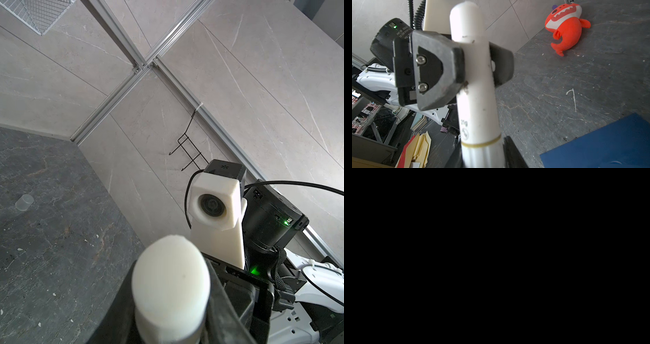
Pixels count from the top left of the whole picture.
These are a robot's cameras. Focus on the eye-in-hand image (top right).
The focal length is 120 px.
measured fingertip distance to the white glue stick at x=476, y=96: 5.1 centimetres
